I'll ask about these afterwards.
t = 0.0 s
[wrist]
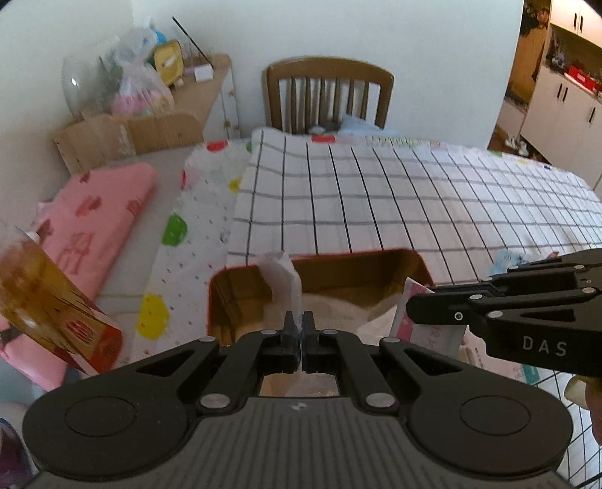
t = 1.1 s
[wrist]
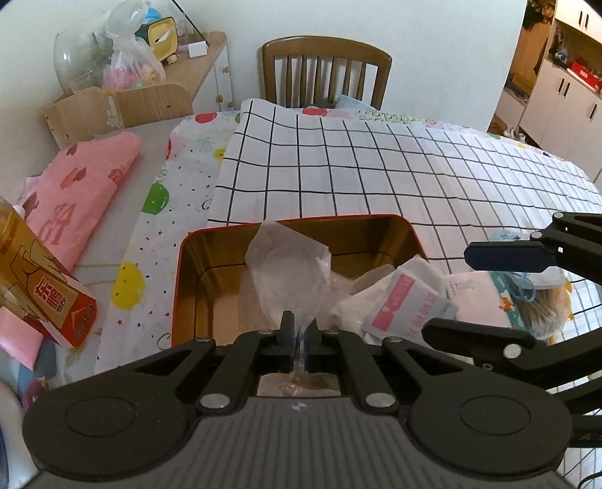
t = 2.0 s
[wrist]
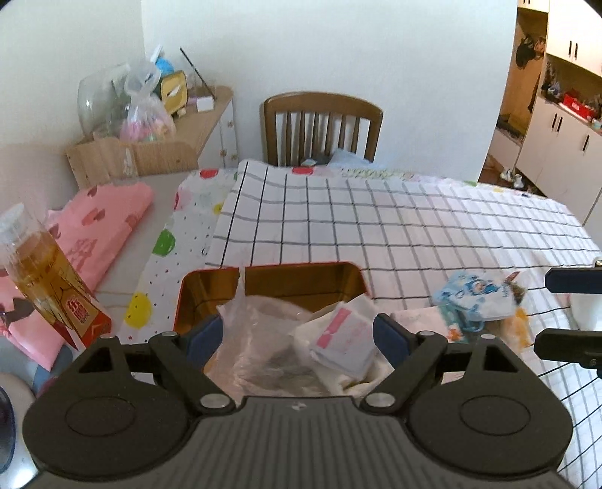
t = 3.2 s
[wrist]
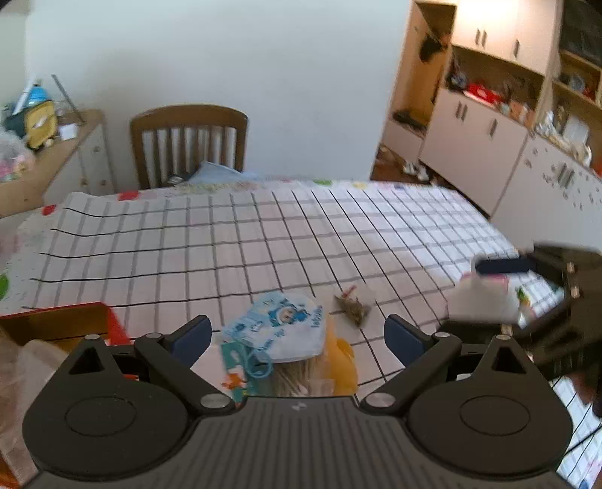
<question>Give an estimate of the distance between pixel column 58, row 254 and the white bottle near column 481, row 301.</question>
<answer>about 579 millimeters</answer>
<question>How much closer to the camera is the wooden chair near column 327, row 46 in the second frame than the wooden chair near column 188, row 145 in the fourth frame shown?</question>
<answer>220 millimeters</answer>
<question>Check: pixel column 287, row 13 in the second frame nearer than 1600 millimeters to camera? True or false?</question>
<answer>true</answer>
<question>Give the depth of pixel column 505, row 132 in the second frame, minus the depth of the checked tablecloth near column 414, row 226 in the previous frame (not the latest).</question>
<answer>1531 millimeters</answer>
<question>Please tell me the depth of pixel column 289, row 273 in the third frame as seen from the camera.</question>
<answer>about 293 millimeters</answer>
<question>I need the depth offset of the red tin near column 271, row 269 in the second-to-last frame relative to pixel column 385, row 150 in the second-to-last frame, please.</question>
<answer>about -913 millimeters</answer>
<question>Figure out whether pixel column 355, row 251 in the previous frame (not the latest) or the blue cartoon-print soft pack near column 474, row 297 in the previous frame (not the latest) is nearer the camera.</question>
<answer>the blue cartoon-print soft pack near column 474, row 297 in the previous frame (not the latest)</answer>
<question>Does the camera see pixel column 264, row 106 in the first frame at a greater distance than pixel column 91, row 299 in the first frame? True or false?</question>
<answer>true</answer>
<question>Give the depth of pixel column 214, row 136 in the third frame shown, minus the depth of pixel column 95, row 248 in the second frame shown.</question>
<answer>442 millimeters</answer>
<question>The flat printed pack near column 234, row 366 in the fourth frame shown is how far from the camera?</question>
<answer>about 238 millimeters</answer>
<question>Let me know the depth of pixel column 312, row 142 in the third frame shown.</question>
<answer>about 1094 millimeters</answer>
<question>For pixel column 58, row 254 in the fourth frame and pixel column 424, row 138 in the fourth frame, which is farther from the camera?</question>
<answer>pixel column 424, row 138 in the fourth frame</answer>
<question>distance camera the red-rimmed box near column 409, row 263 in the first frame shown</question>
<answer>about 241 millimeters</answer>
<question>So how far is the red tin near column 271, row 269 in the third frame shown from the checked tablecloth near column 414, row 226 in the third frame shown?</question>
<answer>about 268 millimeters</answer>
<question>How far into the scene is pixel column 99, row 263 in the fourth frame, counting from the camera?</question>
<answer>about 324 millimeters</answer>
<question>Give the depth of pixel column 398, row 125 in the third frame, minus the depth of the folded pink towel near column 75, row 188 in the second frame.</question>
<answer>807 millimeters</answer>
